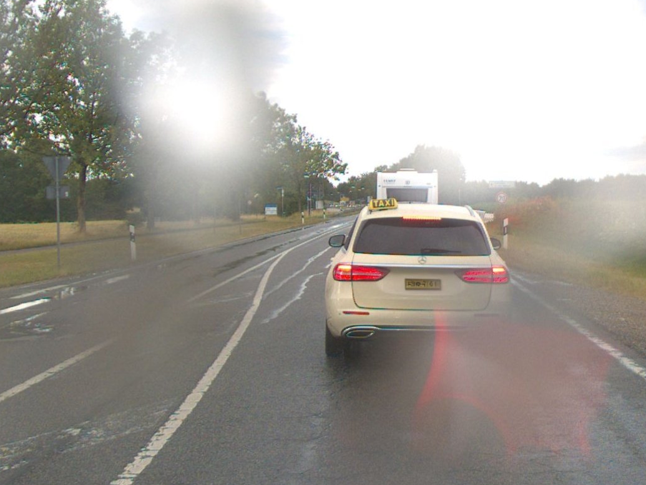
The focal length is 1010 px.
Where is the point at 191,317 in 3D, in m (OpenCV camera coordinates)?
(-1.71, 0.94, 13.53)

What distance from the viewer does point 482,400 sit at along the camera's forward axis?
28.4ft

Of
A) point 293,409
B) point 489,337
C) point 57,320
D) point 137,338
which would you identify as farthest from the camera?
point 57,320

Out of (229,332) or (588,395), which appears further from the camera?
(229,332)

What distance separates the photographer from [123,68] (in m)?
53.1

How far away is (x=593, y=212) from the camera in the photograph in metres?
40.8

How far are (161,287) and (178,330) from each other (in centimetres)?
715

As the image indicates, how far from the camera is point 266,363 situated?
31.5 ft

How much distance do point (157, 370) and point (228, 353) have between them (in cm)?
108

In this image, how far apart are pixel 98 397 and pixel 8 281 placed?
1681 centimetres

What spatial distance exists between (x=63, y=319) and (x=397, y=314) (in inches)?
255

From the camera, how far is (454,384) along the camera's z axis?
8.68 metres

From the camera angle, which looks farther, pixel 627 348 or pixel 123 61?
pixel 123 61

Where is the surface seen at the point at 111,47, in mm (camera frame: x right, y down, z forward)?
(-10960, -9687, 53316)

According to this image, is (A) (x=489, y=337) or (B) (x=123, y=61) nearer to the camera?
(A) (x=489, y=337)

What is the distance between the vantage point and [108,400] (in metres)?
7.98

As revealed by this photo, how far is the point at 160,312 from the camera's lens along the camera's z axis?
14848mm

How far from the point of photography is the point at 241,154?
69.4 metres

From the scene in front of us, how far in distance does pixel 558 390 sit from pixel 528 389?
0.25m

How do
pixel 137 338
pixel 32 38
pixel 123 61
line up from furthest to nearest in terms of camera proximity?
pixel 123 61
pixel 32 38
pixel 137 338

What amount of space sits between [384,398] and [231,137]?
66939mm

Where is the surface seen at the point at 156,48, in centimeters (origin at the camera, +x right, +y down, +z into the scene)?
(-1148, -1282, 7063)

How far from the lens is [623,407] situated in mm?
7413
